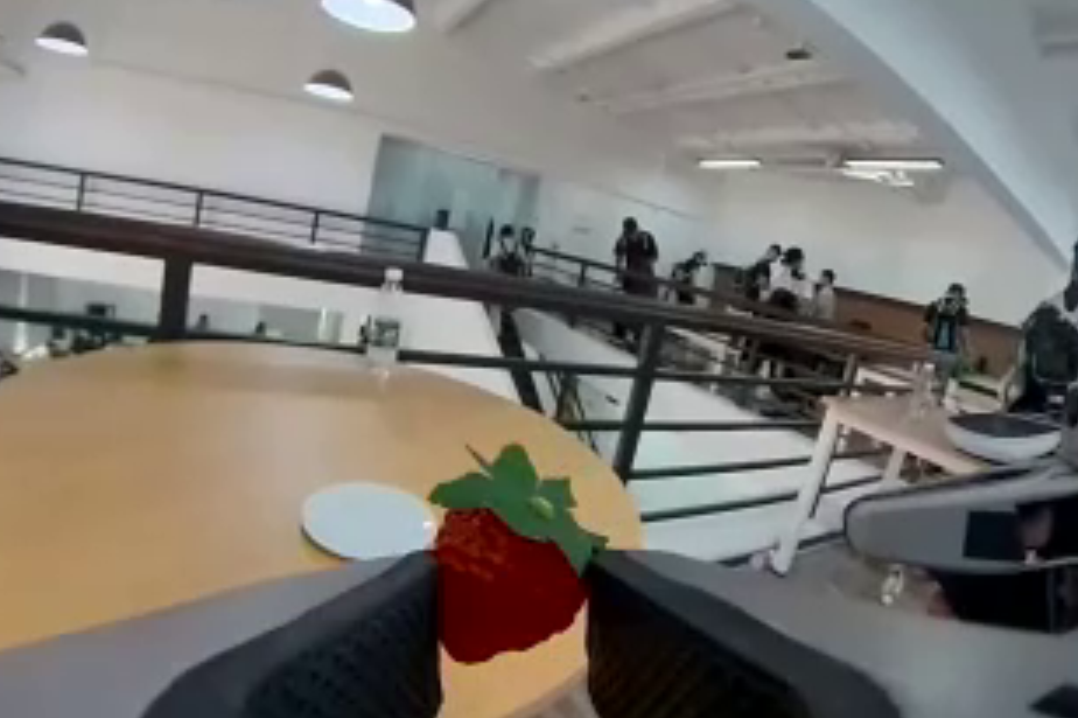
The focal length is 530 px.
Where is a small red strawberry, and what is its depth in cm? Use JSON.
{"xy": [512, 551], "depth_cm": 8.9}
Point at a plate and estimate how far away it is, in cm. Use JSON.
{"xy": [348, 520], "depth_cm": 56.6}
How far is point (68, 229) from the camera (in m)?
0.94
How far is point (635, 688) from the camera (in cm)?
7.0
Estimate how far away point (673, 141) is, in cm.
746.7
